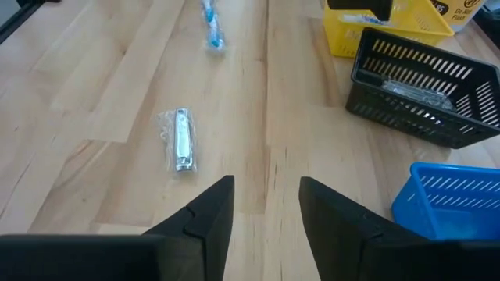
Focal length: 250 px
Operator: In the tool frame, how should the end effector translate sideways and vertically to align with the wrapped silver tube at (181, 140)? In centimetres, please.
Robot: Shift 7.4 centimetres left and 2.9 centimetres down.
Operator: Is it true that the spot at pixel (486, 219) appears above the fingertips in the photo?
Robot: No.
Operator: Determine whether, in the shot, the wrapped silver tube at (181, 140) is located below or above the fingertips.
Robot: In the shot, the wrapped silver tube at (181, 140) is above the fingertips.
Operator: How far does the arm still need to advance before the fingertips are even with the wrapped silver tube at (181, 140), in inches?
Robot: About 5.3 inches.
